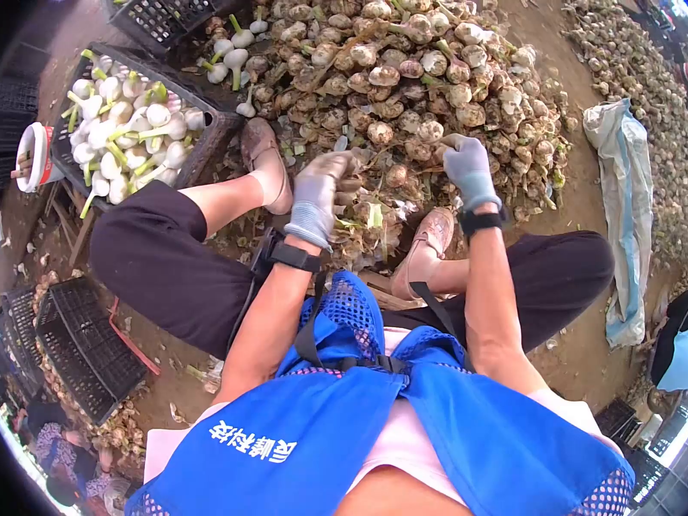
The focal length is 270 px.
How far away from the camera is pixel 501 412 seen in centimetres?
15.2

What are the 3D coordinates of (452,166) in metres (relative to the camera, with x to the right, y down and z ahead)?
(0.148, -0.127, 0.331)

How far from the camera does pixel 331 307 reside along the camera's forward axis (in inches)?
11.73

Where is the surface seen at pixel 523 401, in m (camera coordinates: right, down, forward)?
(0.149, 0.124, 0.163)

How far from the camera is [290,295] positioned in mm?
317

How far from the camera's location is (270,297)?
309 millimetres

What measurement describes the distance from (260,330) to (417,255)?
0.359 meters

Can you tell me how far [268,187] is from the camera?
1.692 ft

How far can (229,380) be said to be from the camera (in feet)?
0.896

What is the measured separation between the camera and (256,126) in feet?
1.762

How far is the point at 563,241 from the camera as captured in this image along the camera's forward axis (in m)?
0.303

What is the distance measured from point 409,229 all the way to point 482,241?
30.7 cm

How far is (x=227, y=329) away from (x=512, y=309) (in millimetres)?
367

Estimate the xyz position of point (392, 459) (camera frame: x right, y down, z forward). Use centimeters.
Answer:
(2.5, 11.5, 11.7)

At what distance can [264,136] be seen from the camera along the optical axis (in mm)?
529
